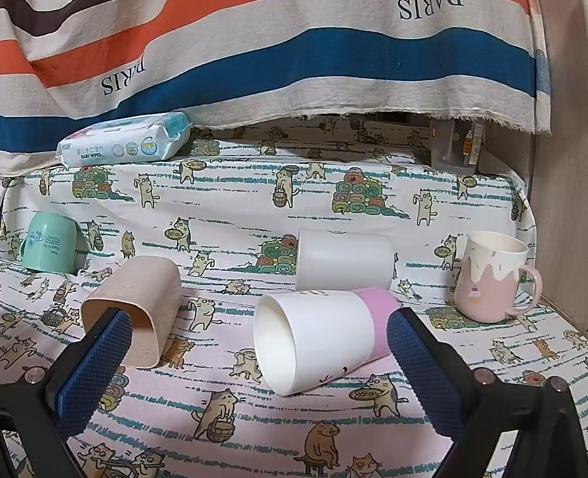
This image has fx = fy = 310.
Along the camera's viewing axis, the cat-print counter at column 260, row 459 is 157 mm out.
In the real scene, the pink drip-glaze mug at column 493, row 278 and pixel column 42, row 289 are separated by 550 mm, point to point.
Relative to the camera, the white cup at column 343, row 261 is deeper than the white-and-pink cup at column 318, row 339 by 134 mm.
